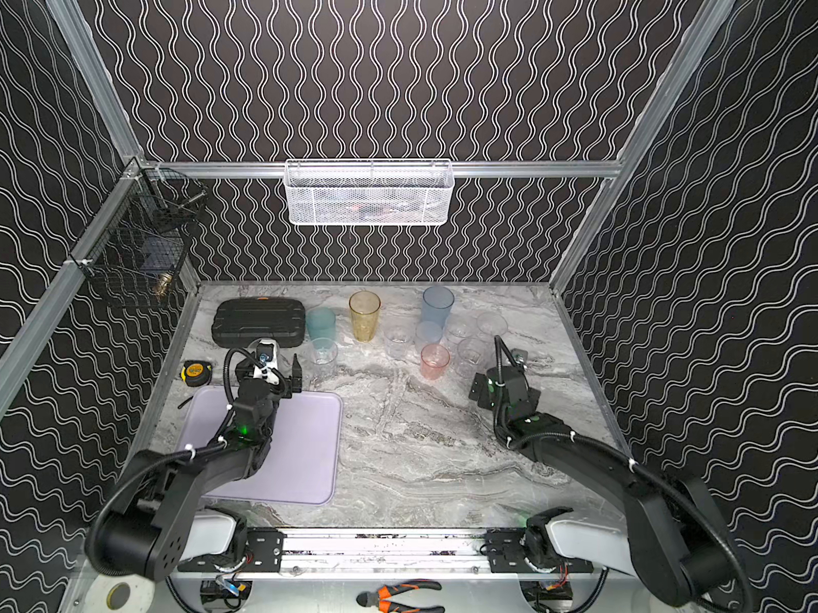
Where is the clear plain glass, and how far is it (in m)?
(399, 334), 1.075 m
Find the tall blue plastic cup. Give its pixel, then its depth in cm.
(437, 301), 99.4 cm
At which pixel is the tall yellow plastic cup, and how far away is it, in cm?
(364, 307), 99.6 cm
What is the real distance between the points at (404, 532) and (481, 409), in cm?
34.6
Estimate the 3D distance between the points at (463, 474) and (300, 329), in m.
0.54
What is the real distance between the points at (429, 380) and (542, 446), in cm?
41.5
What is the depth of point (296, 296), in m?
1.20
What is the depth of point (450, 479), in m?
0.85
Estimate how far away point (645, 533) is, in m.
0.43
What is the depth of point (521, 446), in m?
0.65
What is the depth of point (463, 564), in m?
0.75
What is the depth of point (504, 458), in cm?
87.9
